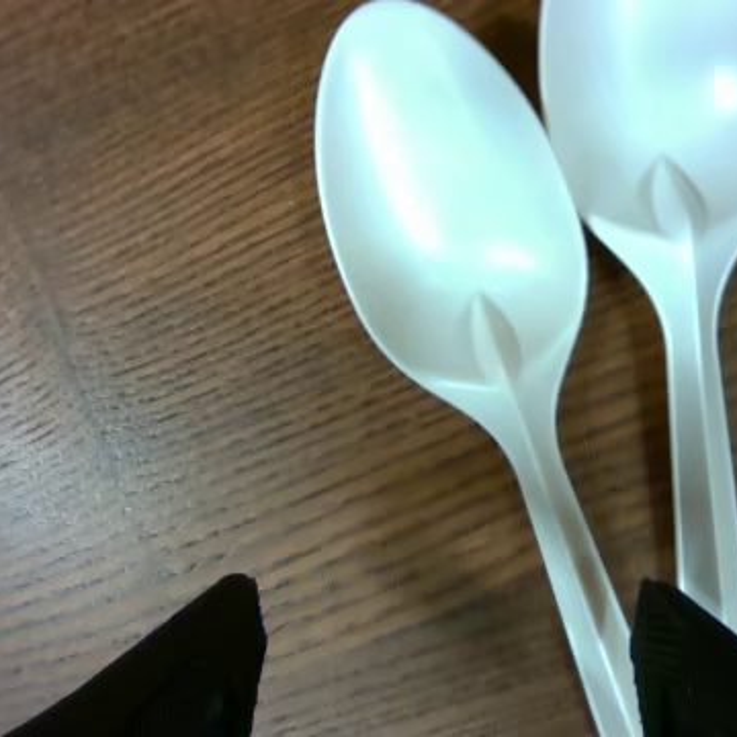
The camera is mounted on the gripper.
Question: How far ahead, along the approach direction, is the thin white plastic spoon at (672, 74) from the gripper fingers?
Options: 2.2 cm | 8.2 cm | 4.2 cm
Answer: 4.2 cm

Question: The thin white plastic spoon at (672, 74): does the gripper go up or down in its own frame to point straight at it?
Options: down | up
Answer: up

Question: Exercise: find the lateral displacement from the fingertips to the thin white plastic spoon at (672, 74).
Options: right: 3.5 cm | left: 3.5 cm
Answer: right: 3.5 cm

